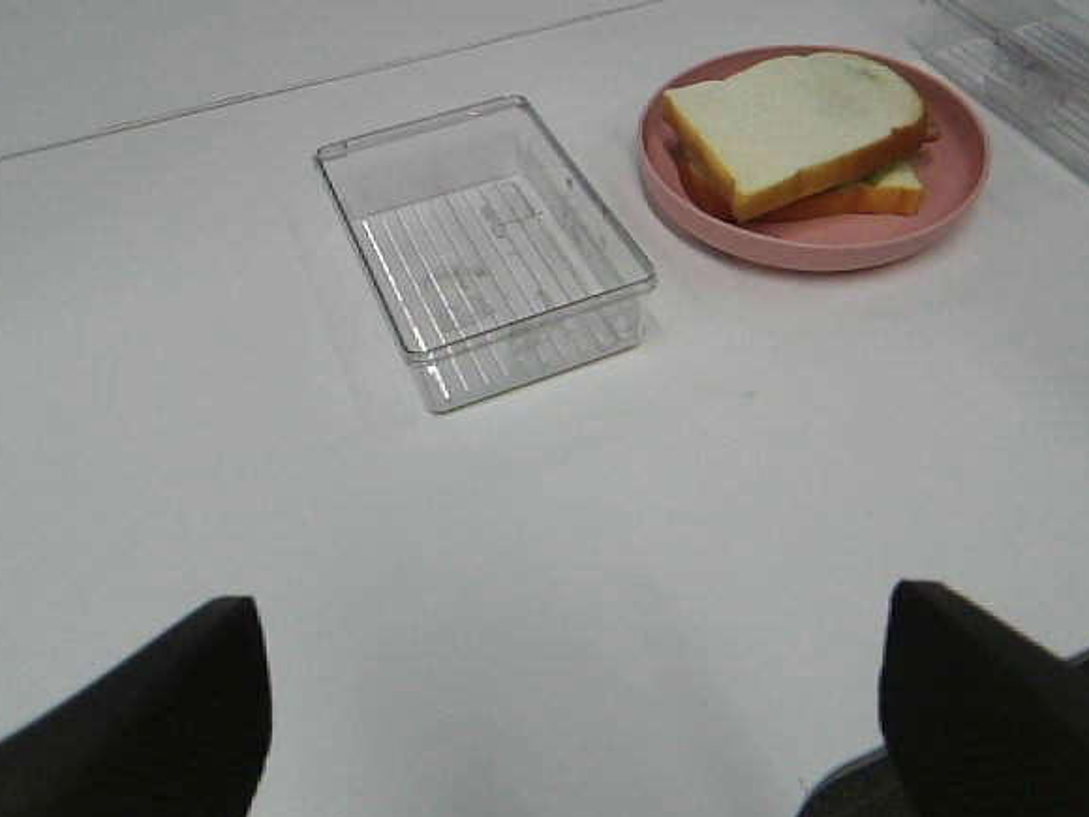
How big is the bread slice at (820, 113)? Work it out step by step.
Physical size ≈ 13.7 cm
Endpoints: (695, 160), (906, 81)
Size in pixels = sqrt((906 - 695)^2 + (160 - 81)^2) = 225 px
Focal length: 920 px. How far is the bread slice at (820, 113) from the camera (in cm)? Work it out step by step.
Distance from the camera = focal length * physical size / size in pixels = 920 * 13.7 / 225 = 56.0 cm
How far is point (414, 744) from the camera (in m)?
0.358
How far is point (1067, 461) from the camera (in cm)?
43.8
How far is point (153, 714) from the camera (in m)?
0.090
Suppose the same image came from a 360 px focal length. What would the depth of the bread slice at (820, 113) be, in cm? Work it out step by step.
Distance from the camera = focal length * physical size / size in pixels = 360 * 13.7 / 225 = 21.9 cm
